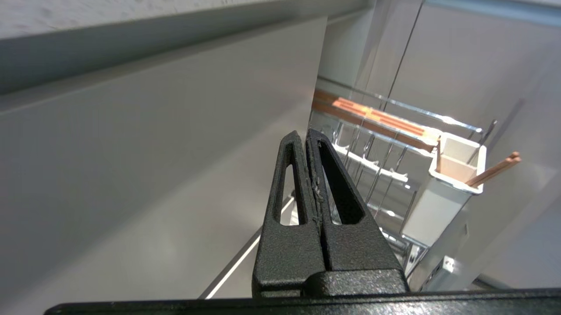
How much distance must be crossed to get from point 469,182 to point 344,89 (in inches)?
15.09

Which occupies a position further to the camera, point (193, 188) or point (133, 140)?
point (193, 188)

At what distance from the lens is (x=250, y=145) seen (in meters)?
0.347

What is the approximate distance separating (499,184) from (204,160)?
488 mm

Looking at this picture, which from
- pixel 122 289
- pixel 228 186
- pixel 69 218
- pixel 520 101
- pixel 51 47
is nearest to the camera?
pixel 51 47

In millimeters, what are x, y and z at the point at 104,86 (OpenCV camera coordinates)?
(-104, -46, 170)

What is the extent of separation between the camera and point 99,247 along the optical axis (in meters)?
0.214

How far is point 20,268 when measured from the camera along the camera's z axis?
170 millimetres

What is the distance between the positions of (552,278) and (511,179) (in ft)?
1.865

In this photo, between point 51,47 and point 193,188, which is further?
point 193,188

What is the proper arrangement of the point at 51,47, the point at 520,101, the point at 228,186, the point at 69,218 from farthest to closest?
the point at 520,101, the point at 228,186, the point at 69,218, the point at 51,47

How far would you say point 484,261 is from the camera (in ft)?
1.494

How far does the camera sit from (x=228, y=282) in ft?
1.503

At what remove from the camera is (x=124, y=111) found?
0.616 feet

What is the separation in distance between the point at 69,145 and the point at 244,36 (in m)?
0.173

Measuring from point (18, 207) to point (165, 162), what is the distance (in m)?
0.097

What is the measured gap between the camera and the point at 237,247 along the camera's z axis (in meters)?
0.435

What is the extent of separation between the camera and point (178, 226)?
0.942 ft

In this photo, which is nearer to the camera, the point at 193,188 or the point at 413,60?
the point at 193,188

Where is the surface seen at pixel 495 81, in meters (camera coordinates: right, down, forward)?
(0.477, -0.178, 0.612)

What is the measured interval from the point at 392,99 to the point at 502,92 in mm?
230

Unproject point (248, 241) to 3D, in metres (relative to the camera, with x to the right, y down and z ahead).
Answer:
(-0.048, 0.130, 0.469)

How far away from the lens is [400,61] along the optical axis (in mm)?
690
